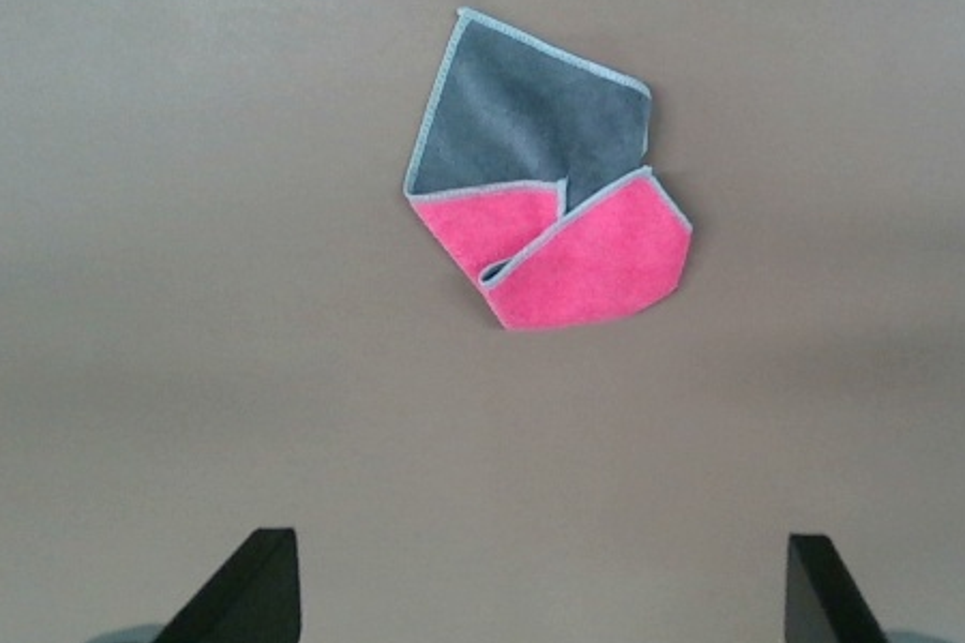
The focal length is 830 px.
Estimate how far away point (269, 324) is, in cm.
56.5
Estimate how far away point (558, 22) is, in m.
0.53
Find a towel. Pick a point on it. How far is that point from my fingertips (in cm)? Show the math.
Where the fingertips would meet: at (551, 551), depth ≈ 16.4 cm
Towel: at (530, 183), depth ≈ 54.2 cm
Ahead = object depth − fingertip depth = 54.2 − 16.4 = 37.8 cm
Right of the fingertips ≈ -3.8 cm
Down from the fingertips ≈ -10.3 cm
Distance = √(ahead² + right² + down²) = √(37.8² + (-3.8)² + (-10.3)²) = 39.4 cm
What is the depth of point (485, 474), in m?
0.59
